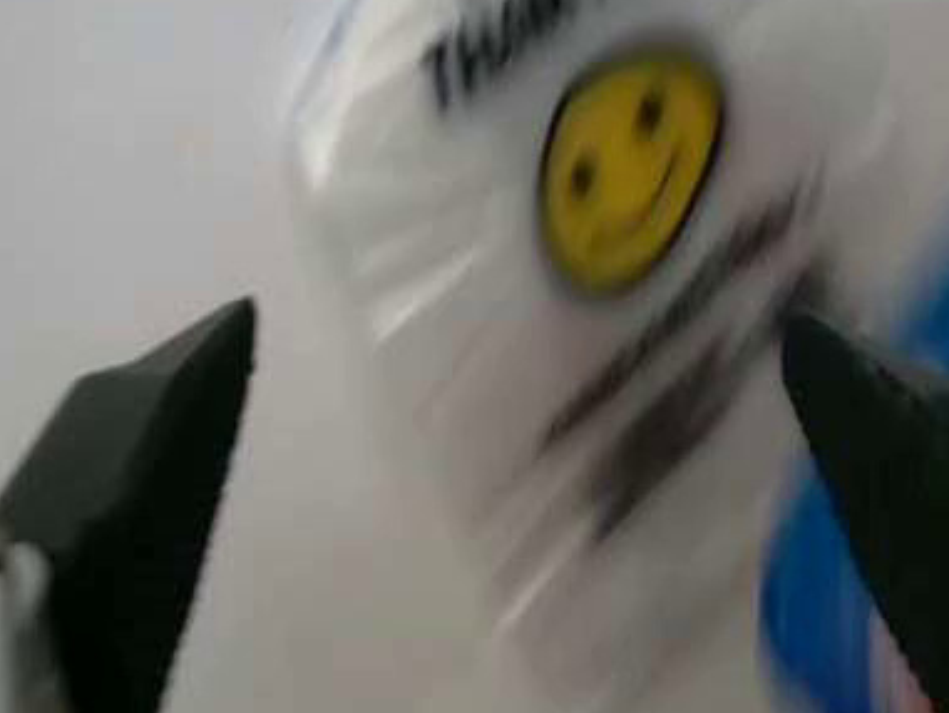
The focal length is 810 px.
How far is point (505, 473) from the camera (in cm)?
44.6
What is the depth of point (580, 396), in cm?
44.0
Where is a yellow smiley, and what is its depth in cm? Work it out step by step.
Pixel: (632, 147)
Opposite edges: (549, 136), (696, 197)
Span in pixels = √((696 − 549)² + (197 − 136)²) = 159 px
Actual span ≈ 8.4 cm
Depth = focal length × actual span ÷ span in pixels = 810 × 8.4 ÷ 159 = 42.8 cm
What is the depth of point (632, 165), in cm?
40.6
